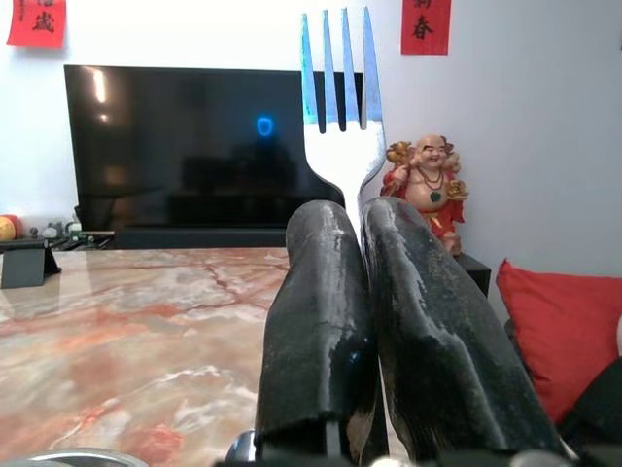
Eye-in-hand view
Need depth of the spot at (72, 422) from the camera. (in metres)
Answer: I'd say 0.337 metres.
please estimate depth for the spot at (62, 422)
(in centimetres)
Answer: About 33.7 centimetres.
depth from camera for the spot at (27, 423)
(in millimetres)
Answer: 336 millimetres.
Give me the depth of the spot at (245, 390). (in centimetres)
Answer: It's 38.0 centimetres away.
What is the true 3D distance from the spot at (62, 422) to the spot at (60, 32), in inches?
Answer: roughly 62.5 inches
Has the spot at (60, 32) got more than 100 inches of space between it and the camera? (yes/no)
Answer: No
